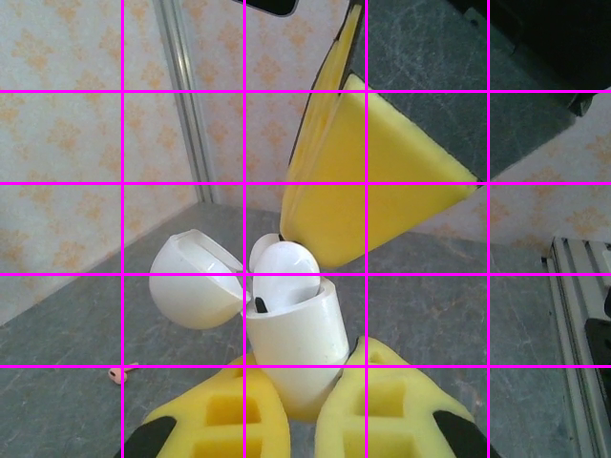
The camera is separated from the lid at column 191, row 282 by 70 mm.
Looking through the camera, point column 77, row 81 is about 610 mm away.
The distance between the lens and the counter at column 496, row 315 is 482 mm.
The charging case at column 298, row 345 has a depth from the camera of 72 mm.
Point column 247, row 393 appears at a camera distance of 69 mm.
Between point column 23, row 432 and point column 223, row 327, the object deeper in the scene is point column 223, row 327.
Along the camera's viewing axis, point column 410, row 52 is 77 mm out.
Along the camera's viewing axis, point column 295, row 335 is 72 mm out.
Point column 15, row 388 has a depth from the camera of 435 mm.
